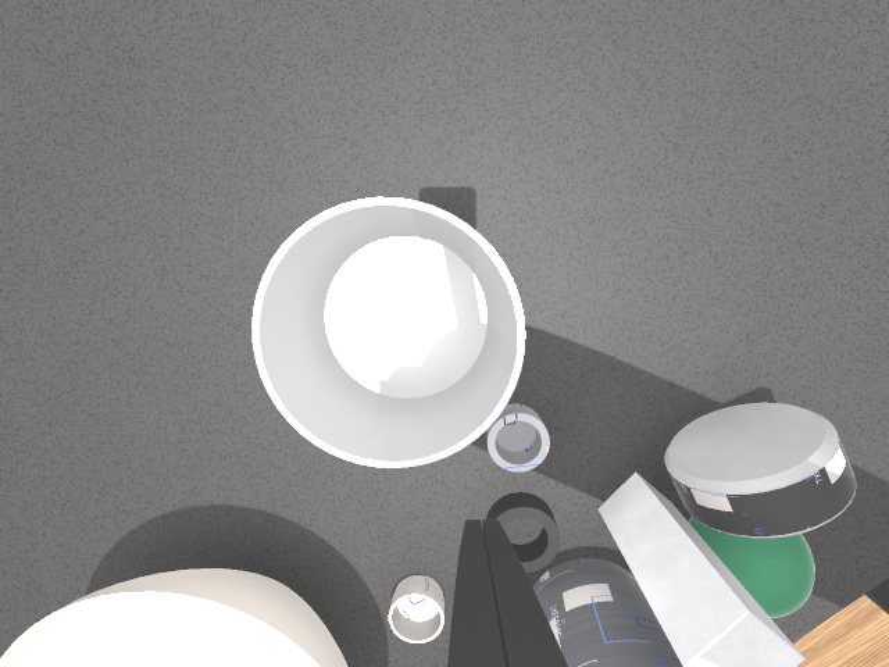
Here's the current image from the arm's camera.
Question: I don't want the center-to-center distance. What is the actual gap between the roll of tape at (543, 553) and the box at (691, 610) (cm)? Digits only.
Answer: 3.1

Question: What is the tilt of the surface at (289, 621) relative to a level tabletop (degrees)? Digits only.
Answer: 70

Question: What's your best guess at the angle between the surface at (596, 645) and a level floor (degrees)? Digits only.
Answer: 85

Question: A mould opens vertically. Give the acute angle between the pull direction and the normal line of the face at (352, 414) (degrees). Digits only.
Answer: 81

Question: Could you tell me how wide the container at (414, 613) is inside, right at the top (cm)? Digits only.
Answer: 3.3

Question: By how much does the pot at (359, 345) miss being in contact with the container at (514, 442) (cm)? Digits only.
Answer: 2.6

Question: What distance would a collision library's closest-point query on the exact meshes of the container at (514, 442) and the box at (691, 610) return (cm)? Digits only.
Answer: 6.1

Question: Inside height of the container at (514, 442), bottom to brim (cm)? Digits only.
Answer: 1.9

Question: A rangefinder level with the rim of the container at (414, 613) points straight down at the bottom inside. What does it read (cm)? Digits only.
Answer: 1.6

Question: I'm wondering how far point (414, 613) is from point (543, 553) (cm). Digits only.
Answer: 10.7

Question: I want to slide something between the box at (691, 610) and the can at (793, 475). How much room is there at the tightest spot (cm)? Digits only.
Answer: 0.6

